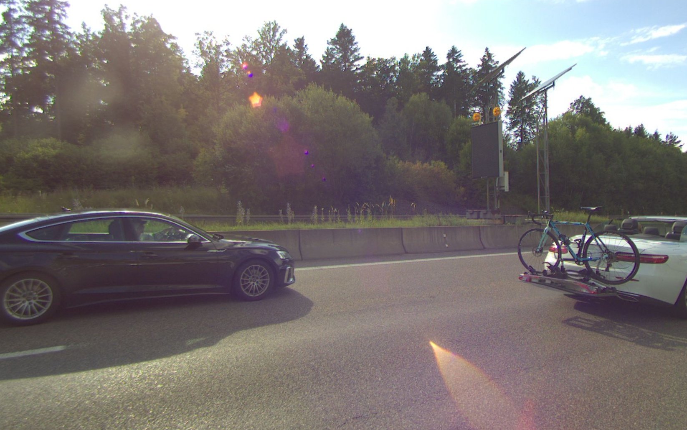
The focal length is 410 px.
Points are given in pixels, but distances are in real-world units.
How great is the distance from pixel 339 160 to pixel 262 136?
25.0 feet

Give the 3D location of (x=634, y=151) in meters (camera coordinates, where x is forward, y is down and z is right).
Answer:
(65.57, -9.81, 46.57)

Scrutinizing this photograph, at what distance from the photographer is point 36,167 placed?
34.9 meters

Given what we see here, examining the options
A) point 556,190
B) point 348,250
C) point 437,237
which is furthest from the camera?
point 556,190

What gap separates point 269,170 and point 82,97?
53861 millimetres

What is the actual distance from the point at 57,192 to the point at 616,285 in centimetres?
3343

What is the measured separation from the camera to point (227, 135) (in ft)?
107

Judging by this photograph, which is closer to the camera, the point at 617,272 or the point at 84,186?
the point at 617,272

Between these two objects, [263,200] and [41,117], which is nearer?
[263,200]

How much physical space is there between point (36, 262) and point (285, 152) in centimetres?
2831

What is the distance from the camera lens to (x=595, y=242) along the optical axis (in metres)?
5.40

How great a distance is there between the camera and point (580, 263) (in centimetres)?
533

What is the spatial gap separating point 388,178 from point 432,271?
116 ft

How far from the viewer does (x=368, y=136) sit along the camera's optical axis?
38.0 metres

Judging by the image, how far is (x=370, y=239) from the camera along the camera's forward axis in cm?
1231

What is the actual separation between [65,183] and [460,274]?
3153 cm

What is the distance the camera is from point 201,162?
33452 mm

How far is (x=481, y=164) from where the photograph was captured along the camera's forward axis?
1630cm

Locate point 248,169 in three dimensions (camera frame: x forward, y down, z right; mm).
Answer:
(30802, -3276, -7165)

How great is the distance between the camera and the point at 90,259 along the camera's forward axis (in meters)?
5.29

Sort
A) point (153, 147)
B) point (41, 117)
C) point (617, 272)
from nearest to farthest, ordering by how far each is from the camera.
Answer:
point (617, 272)
point (153, 147)
point (41, 117)

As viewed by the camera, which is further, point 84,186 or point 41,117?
point 41,117

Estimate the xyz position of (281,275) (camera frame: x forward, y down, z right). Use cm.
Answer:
(830, 117, -125)
